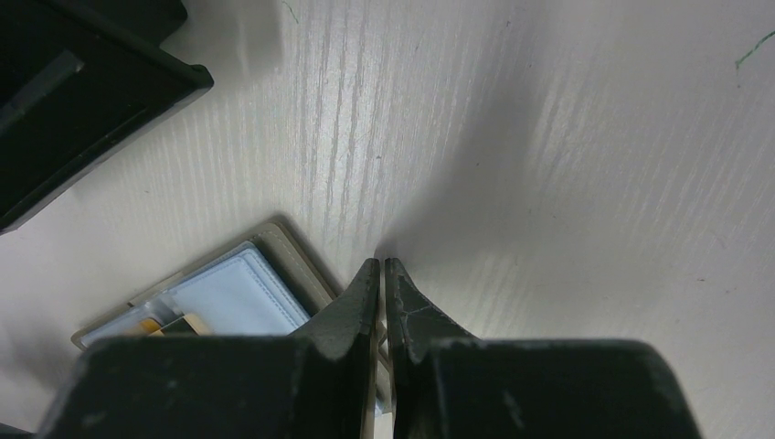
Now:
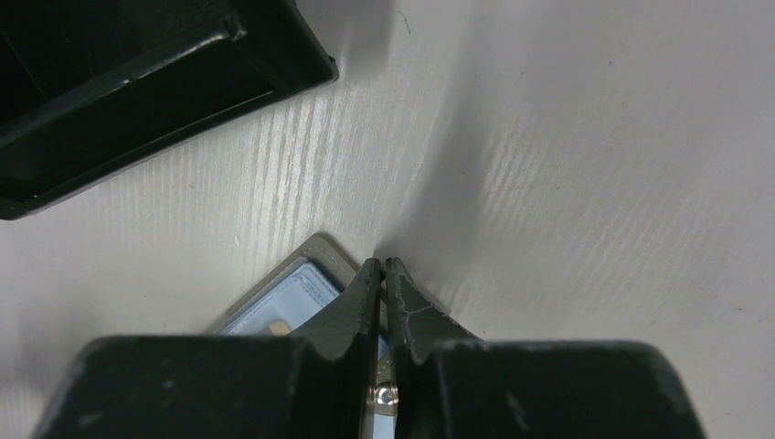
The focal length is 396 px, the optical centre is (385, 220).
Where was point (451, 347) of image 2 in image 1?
on the gripper
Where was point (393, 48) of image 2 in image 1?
[285, 39]
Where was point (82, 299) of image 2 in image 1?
[90, 294]
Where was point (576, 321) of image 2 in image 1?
[523, 296]
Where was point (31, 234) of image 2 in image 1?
[38, 242]
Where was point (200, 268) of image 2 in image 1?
[172, 263]
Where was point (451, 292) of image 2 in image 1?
hidden
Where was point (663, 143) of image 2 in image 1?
[584, 102]
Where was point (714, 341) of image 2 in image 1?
[678, 311]
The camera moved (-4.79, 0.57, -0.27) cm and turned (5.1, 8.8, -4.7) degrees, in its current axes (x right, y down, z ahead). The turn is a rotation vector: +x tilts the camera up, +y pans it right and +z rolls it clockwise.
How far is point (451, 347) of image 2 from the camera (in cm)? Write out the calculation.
Same point in image 1: it moves with the camera, so can't triangulate
Estimated depth: about 3.4 cm
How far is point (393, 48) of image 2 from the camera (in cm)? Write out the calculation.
Same point in image 1: (285, 39)
Lens distortion: small
Without the rotation = (285, 39) rotated by (-5.1, -8.8, 4.7) degrees = (237, 62)
Parallax in x = 237 - 393 = -156 px
Pixels from centre = 237 - 385 = -148 px
Depth = (focal length * move right - pixels from centre * move ahead) / parallax = (396 * (-4.79) - (-148) * (-0.27)) / (-156) = (-1896.84 - 39.96) / (-156) = -1936.8 / (-156) = 12.4 cm
